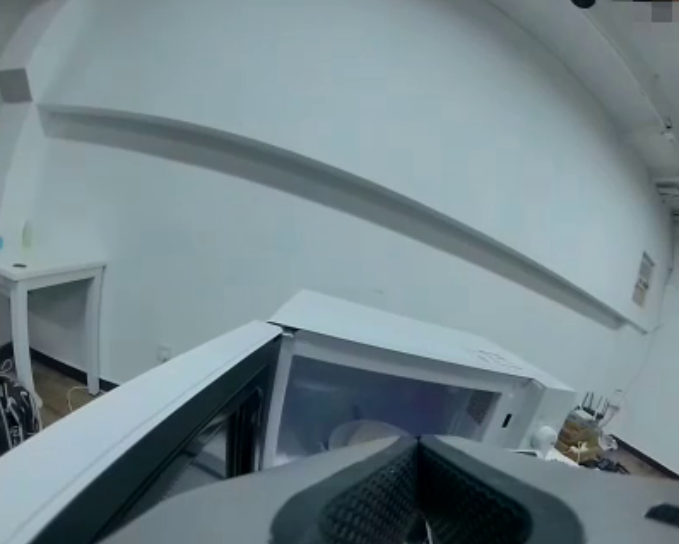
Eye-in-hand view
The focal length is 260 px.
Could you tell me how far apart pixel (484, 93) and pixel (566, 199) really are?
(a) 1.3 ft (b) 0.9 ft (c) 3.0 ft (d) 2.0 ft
(c) 3.0 ft
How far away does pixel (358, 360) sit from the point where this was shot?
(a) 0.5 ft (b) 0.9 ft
(b) 0.9 ft
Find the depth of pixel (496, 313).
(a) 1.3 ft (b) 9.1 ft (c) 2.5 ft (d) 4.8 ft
(d) 4.8 ft
